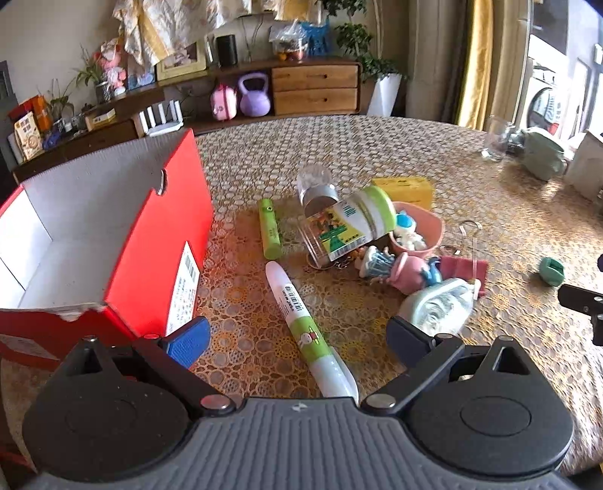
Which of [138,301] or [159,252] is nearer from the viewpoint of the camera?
[138,301]

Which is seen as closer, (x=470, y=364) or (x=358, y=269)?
(x=470, y=364)

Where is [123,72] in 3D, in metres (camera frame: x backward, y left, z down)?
(-1.314, 1.159, -1.176)

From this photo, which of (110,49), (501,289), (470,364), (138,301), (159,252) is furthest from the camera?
(110,49)

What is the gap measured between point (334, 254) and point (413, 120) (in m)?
0.501

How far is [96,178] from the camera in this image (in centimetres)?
27.1

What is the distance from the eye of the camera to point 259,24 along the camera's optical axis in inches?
54.11

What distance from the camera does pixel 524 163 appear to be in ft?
1.367

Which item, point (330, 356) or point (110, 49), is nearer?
point (330, 356)

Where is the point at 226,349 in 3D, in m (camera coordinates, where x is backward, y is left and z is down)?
(-0.204, 0.056, 0.076)

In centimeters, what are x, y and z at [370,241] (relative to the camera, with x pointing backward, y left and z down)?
(-24.2, -6.3, -0.8)

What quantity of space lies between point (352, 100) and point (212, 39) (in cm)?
98.6

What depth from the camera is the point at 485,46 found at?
1.042 meters

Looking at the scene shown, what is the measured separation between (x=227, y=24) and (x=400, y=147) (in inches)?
64.69

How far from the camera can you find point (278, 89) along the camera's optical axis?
1419 millimetres

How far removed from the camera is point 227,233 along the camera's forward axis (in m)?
0.300

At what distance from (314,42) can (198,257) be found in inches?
72.68

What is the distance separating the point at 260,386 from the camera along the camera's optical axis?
0.182 metres

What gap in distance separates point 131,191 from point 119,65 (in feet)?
5.908

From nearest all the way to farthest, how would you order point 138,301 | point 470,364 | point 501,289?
point 470,364, point 138,301, point 501,289

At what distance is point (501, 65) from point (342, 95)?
1.062 meters

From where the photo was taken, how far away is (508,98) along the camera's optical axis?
119.9 cm

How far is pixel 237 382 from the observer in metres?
0.185
